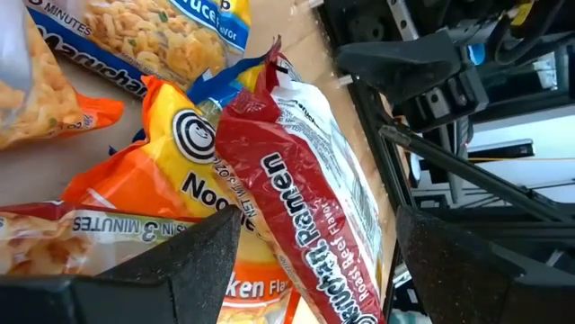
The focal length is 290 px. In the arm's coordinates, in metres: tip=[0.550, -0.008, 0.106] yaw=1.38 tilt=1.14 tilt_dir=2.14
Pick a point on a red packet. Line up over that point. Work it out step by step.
Red packet: pixel (309, 180)
Going straight down, the gripper lands at: (303, 217)
Gap right in the image ≈ -0.004 m
Gap up in the image ≈ 0.014 m
Image right, in the arm's axes = (cos(yaw), sin(yaw)) = (cos(1.38), sin(1.38)) = (0.190, 0.982)
Image up, in the arm's axes = (-sin(yaw), cos(yaw)) = (-0.982, 0.190)
Move = gap right × image right + gap up × image up = -0.004 × (0.190, 0.982) + 0.014 × (-0.982, 0.190) = (-0.015, -0.001) m
New position = tip + move = (0.550, -0.008) + (-0.015, -0.001) = (0.535, -0.009) m
Distance to move = √((-0.015)² + (-0.001)²) = 0.015 m
Lined up before the move (within 0.02 m)? 0.015 < 0.02, so yes
